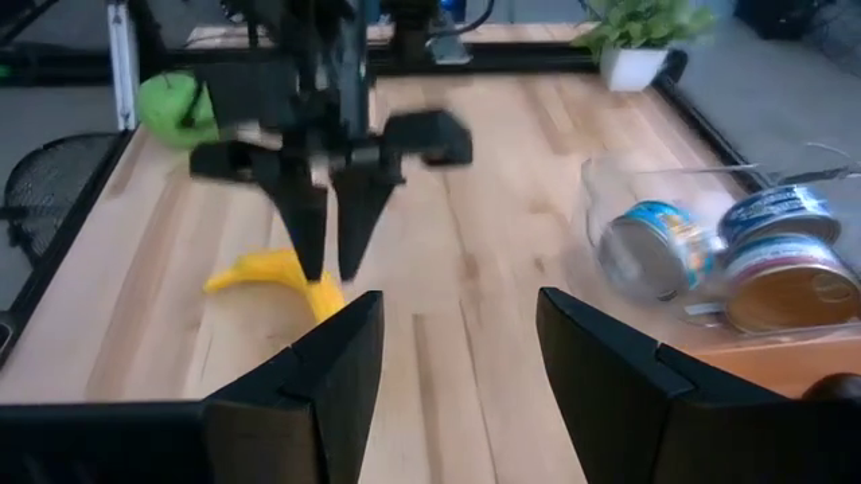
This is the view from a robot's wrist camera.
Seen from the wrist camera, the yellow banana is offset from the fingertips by 147mm left.
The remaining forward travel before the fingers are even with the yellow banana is 256mm.
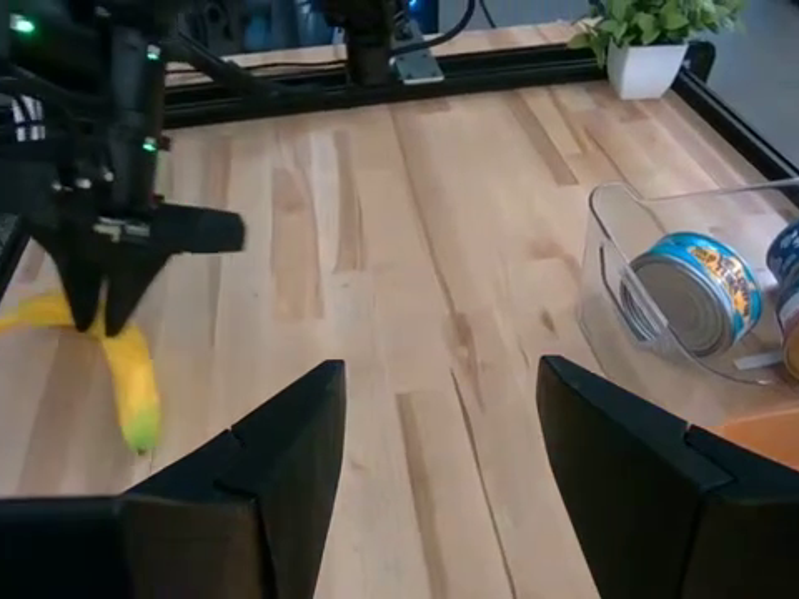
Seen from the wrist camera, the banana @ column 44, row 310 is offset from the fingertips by 296mm left.
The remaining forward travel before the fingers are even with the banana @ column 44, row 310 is 300mm.
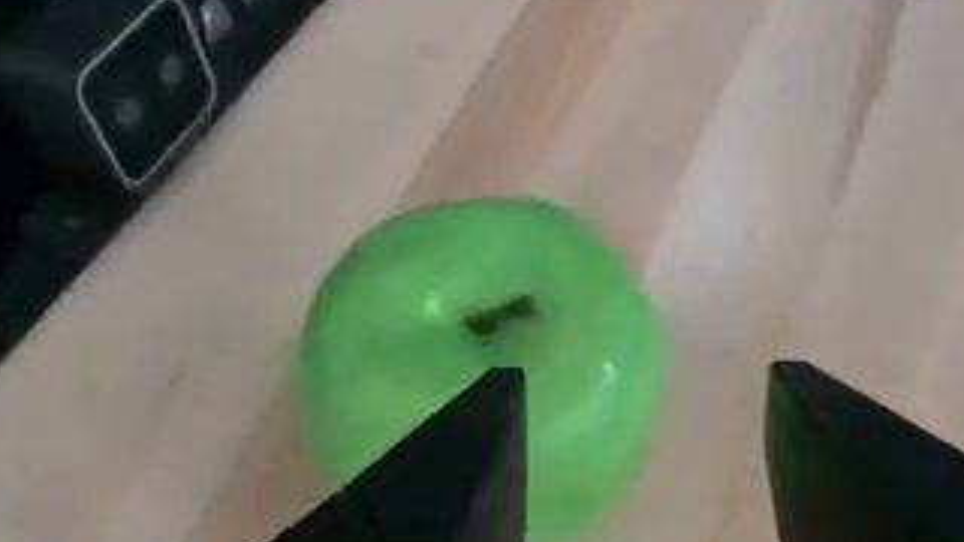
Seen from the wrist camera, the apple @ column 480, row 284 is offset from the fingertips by 29mm left.
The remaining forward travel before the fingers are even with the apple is 86mm.
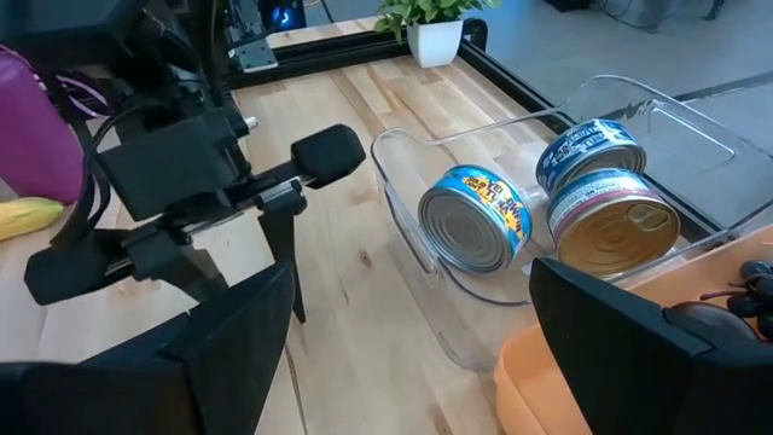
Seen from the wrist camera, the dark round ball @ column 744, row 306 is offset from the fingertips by 226mm right.
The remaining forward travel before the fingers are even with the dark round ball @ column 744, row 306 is 123mm.
